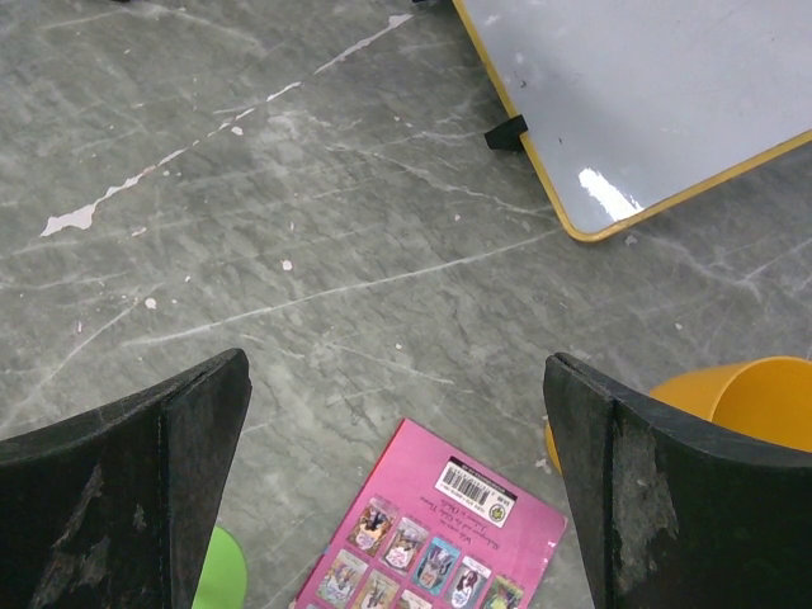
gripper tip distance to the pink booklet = 21.9 cm
